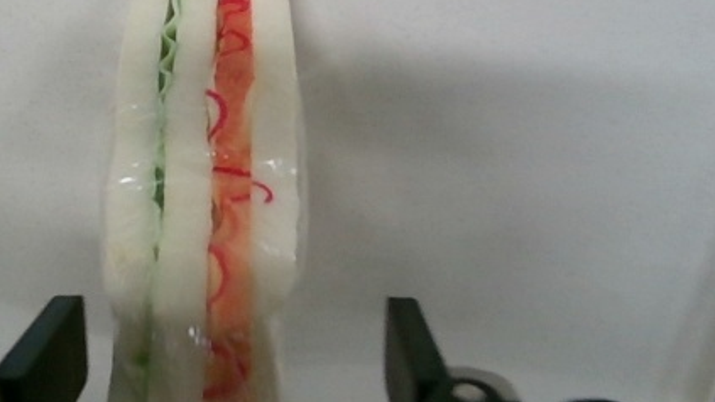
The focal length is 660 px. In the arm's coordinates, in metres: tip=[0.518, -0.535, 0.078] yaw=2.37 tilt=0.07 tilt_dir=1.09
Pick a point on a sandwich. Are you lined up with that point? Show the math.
Sandwich: pixel (203, 201)
Spot straight below the gripper: (240, 318)
Gap right in the picture: about -0.007 m
Gap up in the picture: about 0.033 m
Picture right, in the arm's axes = (cos(yaw), sin(yaw)) = (cos(2.37), sin(2.37)) = (-0.717, 0.697)
Picture up, in the arm's axes = (-sin(yaw), cos(yaw)) = (-0.697, -0.717)
Move = gap right * picture right + gap up * picture up = -0.007 * (-0.717, 0.697) + 0.033 * (-0.697, -0.717) = (-0.018, -0.029) m
New position = tip + move = (0.518, -0.535) + (-0.018, -0.029) = (0.500, -0.564) m
Length of the move = sqrt((-0.018)^2 + (-0.029)^2) = 0.034 m
Lined up (within 0.02 m)? 0.034 >= 0.02, so no
